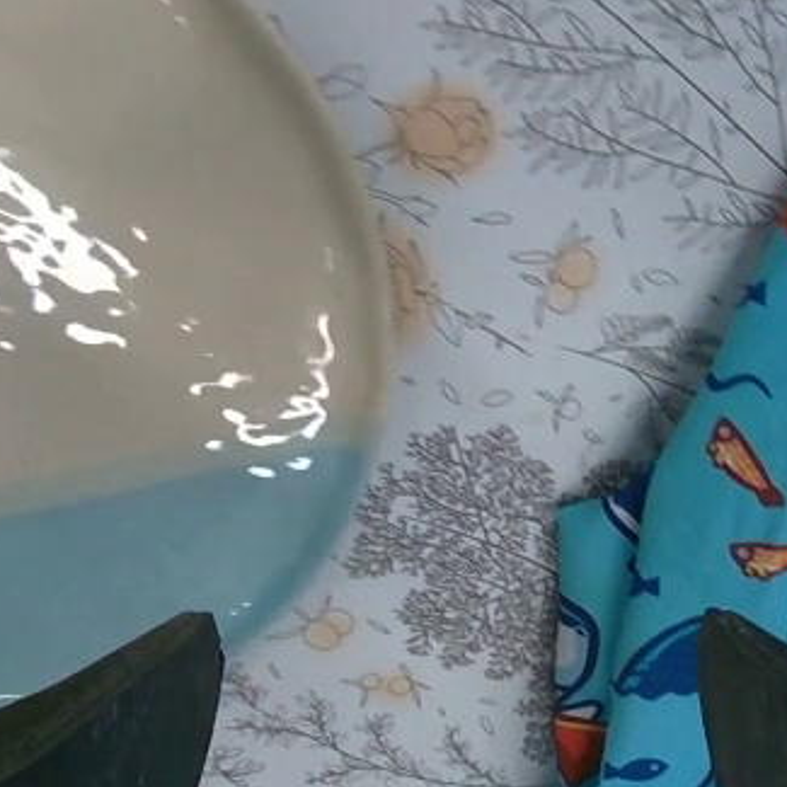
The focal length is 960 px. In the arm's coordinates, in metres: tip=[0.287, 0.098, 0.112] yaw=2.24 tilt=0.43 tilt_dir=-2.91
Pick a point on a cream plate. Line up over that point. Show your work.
Cream plate: pixel (42, 323)
Going straight down, the gripper lands at: (388, 415)
Gap right in the picture ≈ -0.075 m
Gap up in the picture ≈ 0.026 m
Picture right, in the arm's axes = (cos(yaw), sin(yaw)) = (cos(2.24), sin(2.24)) = (-0.620, 0.784)
Picture up, in the arm's axes = (-sin(yaw), cos(yaw)) = (-0.784, -0.620)
Move = gap right · picture right + gap up · picture up = -0.075 · (-0.620, 0.784) + 0.026 · (-0.784, -0.620) = (0.026, -0.075) m
New position = tip + move = (0.287, 0.098) + (0.026, -0.075) = (0.313, 0.023) m
Distance to move = √(0.026² + (-0.075)²) = 0.079 m
Lined up before moving (within 0.02 m)? 0.079 ≥ 0.02, so no
